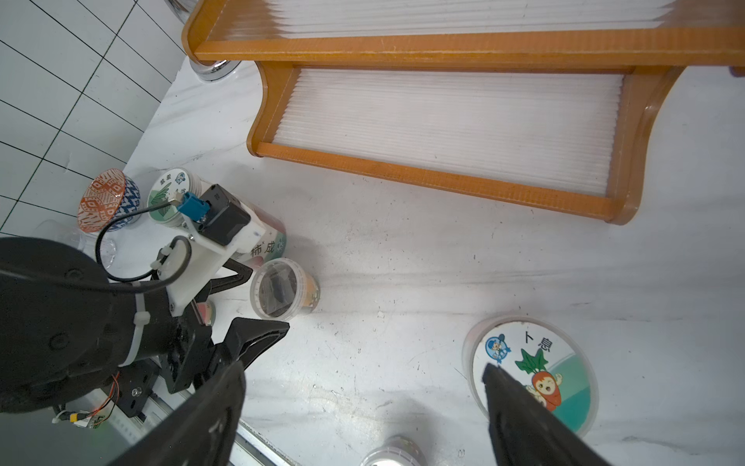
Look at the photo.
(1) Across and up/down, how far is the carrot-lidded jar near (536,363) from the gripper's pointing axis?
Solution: Right 0.127 m, then down 0.077 m.
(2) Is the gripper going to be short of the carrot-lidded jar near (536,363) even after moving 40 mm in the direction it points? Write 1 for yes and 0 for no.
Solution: 1
